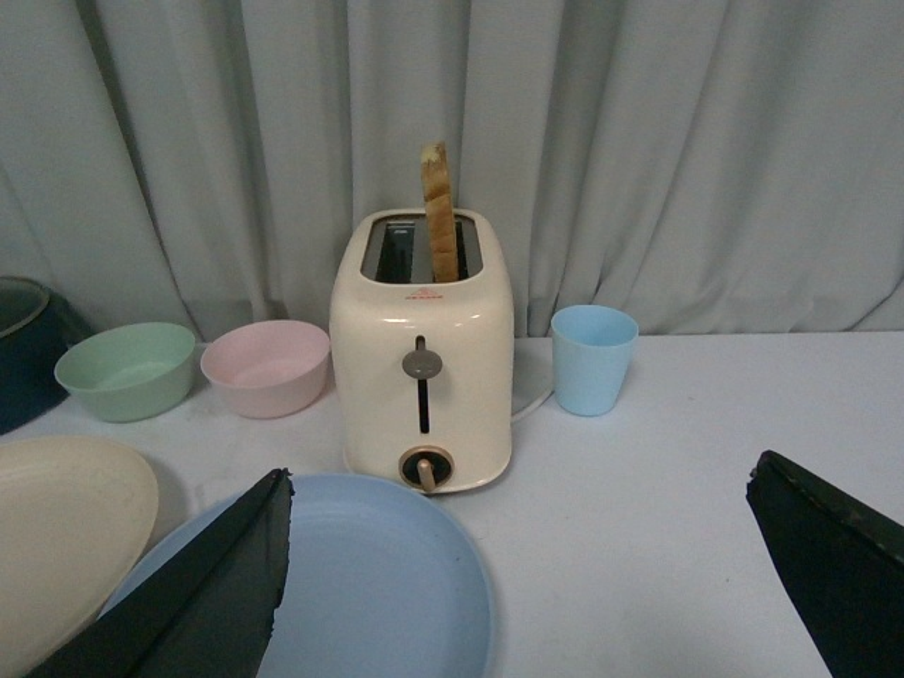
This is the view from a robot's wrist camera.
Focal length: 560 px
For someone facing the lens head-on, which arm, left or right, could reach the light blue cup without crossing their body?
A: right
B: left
B
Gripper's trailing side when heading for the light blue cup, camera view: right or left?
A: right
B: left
B
